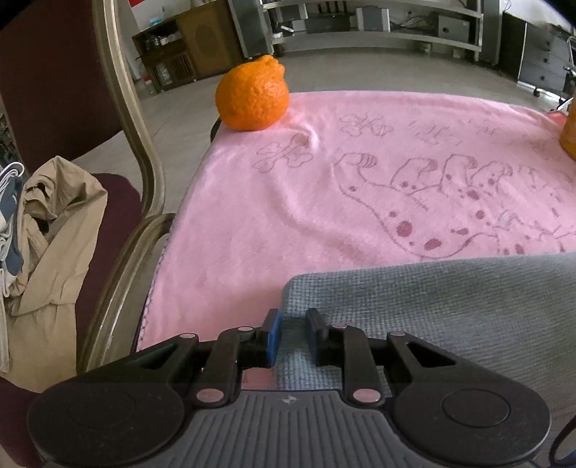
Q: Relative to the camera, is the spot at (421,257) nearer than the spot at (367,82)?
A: yes
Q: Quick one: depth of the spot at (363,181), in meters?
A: 0.245 m
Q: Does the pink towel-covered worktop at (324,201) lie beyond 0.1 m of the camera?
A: yes
